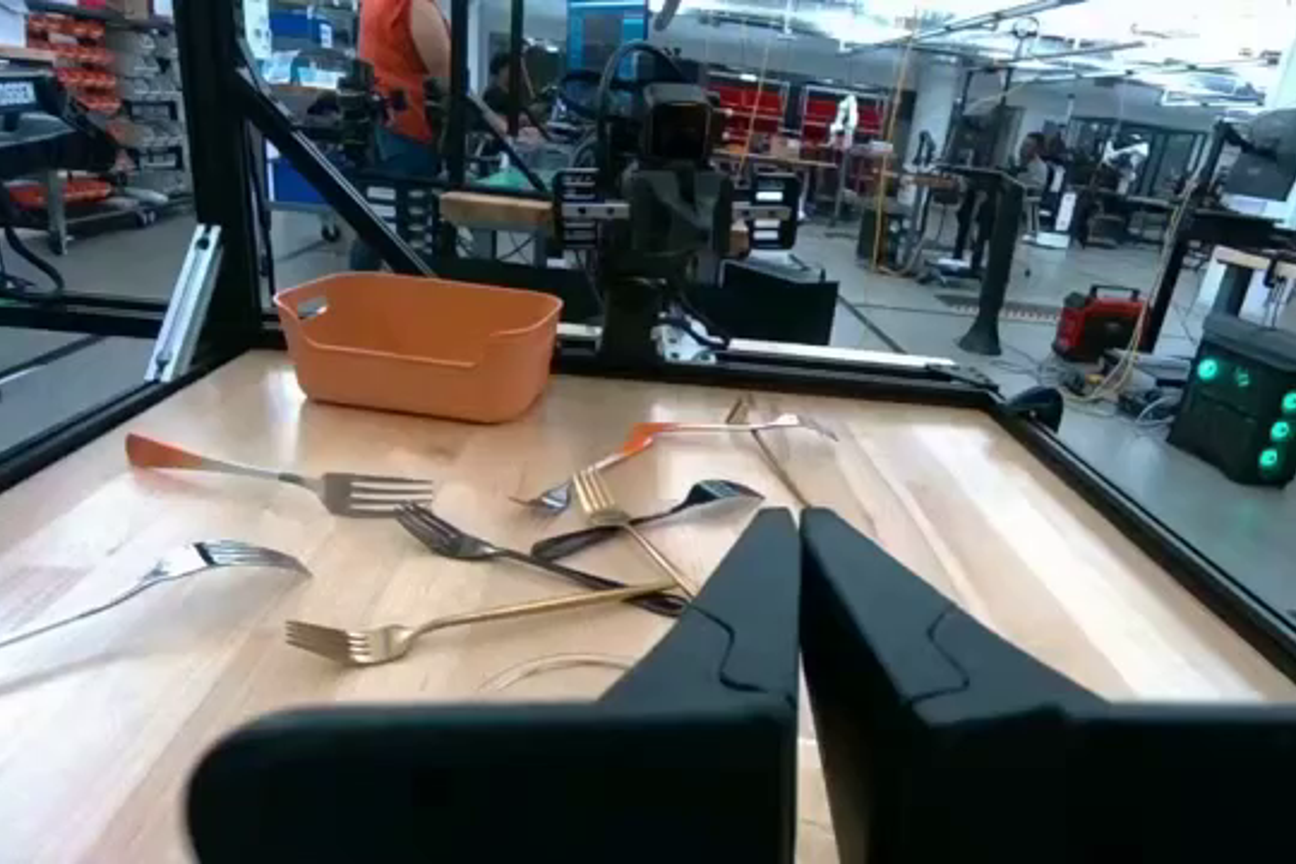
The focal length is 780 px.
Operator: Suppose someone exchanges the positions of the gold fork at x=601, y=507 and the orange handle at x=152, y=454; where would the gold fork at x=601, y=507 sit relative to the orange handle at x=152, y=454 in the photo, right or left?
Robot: left
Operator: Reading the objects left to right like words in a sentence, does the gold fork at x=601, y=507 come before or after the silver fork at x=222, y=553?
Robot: after
